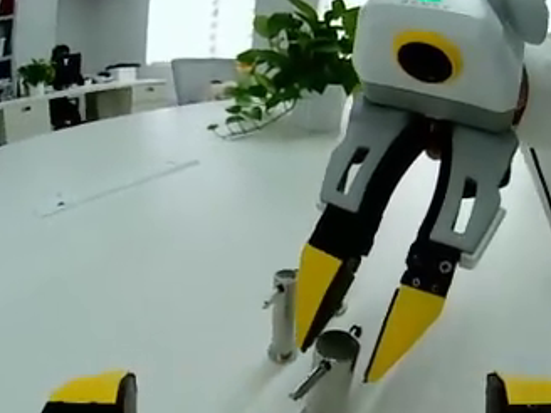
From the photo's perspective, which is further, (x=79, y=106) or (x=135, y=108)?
(x=79, y=106)

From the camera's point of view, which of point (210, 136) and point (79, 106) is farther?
point (79, 106)

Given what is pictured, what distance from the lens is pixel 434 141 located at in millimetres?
168

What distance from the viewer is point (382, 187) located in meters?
0.164

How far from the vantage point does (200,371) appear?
199mm

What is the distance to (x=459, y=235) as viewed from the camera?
0.135 meters

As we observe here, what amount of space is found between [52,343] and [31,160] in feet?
1.913

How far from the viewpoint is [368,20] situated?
0.390 feet

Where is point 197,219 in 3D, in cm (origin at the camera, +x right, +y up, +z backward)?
(-9.0, -1.4, -39.8)

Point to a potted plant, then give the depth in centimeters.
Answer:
[293,64], 82.0 centimeters

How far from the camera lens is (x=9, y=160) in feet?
2.043

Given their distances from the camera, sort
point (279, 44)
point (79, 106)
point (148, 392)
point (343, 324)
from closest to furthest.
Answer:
point (148, 392), point (343, 324), point (279, 44), point (79, 106)

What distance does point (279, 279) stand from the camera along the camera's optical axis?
189 mm

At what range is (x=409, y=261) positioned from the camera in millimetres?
140

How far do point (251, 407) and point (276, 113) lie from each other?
0.736 meters

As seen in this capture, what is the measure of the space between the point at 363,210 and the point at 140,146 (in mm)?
647

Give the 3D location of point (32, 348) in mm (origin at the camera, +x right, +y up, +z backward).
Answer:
(-176, -98, -193)

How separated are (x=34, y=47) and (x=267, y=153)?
561.1cm
